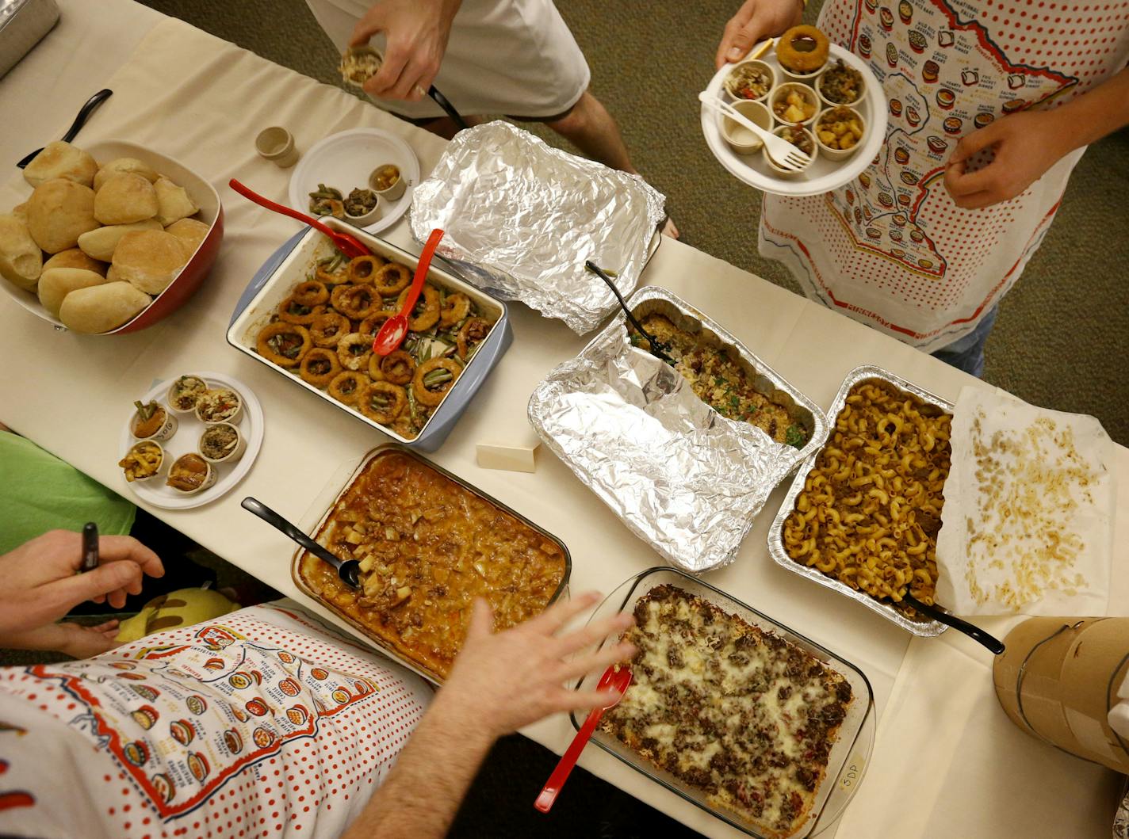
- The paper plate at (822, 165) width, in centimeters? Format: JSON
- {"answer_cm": 21.5}
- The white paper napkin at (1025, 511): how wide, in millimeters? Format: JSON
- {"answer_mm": 215}
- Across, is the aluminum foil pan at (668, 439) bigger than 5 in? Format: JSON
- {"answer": true}
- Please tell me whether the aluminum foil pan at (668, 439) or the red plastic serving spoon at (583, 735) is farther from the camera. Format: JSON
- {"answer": "aluminum foil pan"}
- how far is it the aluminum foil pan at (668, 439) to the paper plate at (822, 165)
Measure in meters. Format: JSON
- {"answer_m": 0.399}
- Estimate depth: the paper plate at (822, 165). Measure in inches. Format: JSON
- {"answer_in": 37.8}
